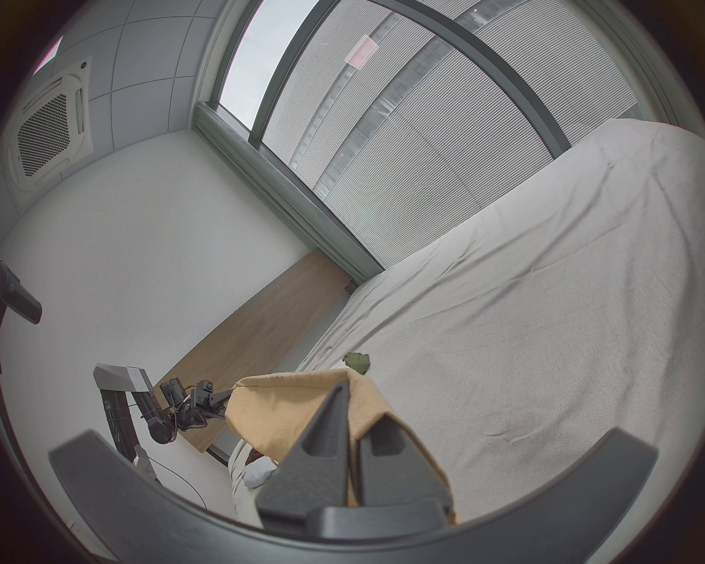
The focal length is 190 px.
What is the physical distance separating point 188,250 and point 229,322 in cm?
56.6

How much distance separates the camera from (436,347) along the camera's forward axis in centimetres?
38.8

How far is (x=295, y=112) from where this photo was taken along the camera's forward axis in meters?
1.08

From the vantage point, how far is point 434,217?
1.07 meters

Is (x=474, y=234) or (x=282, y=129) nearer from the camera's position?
(x=474, y=234)

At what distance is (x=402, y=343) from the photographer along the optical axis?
501 millimetres

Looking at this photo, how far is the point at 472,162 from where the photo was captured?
31.55 inches

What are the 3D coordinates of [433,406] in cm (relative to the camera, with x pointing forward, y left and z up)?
(27.7, -14.0, -21.1)

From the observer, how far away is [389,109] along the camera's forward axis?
32.97 inches

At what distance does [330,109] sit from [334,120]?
0.282 feet

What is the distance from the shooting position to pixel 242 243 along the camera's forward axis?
4.089ft

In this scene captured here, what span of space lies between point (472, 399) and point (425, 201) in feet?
3.56

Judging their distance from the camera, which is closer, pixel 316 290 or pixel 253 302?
pixel 253 302

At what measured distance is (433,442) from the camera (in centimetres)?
22.0

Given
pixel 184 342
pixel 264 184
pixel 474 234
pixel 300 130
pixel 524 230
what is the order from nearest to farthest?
pixel 524 230, pixel 474 234, pixel 184 342, pixel 300 130, pixel 264 184

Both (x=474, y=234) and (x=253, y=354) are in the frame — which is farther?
(x=253, y=354)

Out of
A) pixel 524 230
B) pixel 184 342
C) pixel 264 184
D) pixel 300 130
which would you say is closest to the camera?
pixel 524 230

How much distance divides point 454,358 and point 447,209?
965 mm

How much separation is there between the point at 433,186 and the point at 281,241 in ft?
3.83

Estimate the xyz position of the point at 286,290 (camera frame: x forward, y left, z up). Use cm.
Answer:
(123.0, 43.2, -4.7)

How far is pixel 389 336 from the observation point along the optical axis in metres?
0.58

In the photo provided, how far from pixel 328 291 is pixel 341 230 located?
463 mm

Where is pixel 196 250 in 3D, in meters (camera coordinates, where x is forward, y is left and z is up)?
(1.023, 1.010, 0.214)
